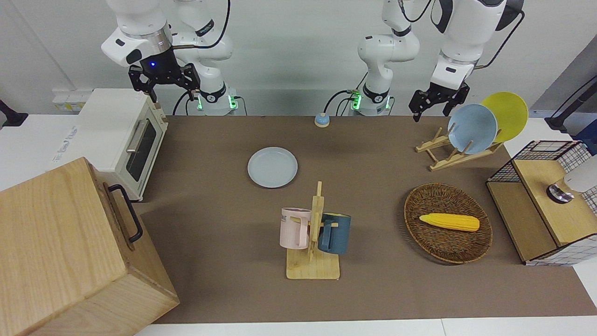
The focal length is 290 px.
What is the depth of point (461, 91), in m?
0.76
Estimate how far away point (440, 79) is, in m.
0.64
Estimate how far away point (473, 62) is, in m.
0.64
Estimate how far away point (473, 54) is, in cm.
61.9
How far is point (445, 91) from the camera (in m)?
0.71
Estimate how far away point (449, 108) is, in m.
0.81
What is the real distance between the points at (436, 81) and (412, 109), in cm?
13.7
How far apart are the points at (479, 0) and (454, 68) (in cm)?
13.7
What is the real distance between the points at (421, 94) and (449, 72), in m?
0.10
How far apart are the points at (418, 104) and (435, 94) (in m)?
0.05
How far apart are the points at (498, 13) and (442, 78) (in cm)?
14.6
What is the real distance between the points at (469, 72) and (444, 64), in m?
0.06
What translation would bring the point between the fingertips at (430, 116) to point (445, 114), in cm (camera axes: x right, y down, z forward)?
4.3, -0.6, -0.4
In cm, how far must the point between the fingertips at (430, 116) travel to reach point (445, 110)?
4.5
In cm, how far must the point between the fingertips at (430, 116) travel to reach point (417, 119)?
5.2
